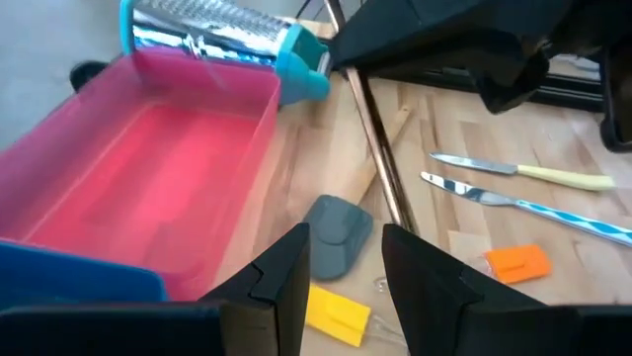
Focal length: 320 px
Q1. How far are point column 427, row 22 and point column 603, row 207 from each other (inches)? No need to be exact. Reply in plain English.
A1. Going straight from point column 427, row 22 to point column 603, row 207 covers 15 inches.

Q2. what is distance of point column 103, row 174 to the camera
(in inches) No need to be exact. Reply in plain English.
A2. In this image, the depth of point column 103, row 174 is roughly 13 inches.

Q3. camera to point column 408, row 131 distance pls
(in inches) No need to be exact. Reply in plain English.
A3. The range from the camera to point column 408, row 131 is 17 inches.

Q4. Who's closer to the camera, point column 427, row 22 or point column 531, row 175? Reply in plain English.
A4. Checking point column 427, row 22 against point column 531, row 175, the one with less depth is point column 427, row 22.

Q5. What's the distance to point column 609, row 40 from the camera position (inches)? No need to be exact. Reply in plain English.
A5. As far as I can tell, point column 609, row 40 is 5 inches from the camera.

